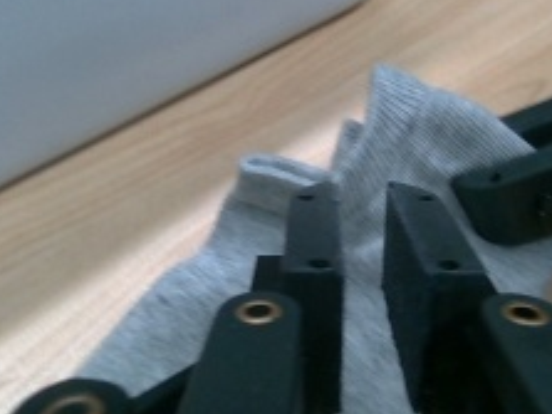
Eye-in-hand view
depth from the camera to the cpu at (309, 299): Not in view
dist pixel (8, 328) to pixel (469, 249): 12.1 centimeters
